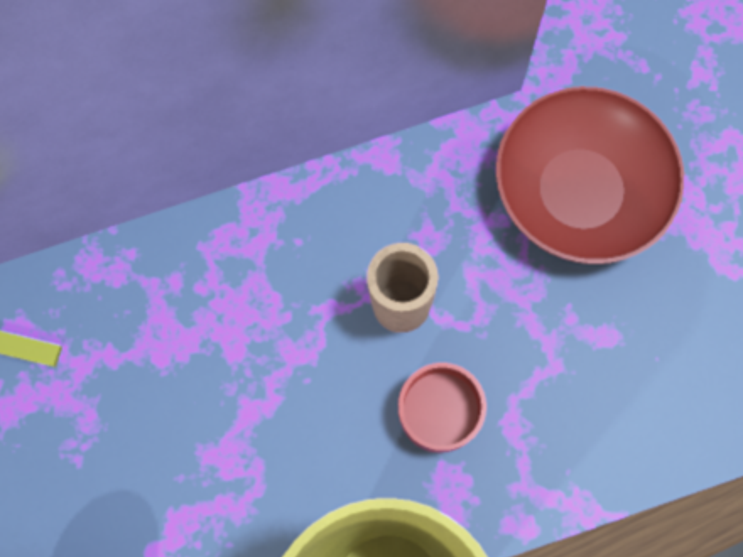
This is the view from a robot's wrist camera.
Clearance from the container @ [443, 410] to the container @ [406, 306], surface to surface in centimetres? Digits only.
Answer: 2.1
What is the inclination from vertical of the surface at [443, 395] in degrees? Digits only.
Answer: 90
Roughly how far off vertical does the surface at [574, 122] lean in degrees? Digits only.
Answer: 55
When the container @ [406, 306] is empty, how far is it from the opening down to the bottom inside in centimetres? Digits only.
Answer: 4.6
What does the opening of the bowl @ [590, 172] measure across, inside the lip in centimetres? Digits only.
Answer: 8.7
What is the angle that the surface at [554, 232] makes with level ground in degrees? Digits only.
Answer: 32
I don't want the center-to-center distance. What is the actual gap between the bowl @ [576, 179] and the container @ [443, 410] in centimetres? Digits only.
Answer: 6.8
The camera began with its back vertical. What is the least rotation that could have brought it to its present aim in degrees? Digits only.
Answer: 74
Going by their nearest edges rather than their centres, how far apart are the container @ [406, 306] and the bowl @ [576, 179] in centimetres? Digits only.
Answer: 4.8
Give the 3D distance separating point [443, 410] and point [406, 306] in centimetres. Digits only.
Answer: 6.1
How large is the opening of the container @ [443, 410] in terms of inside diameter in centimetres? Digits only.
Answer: 3.5
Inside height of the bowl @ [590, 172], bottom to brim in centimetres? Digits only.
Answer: 2.0
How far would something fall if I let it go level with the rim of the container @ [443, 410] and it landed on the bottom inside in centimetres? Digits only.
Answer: 1.6
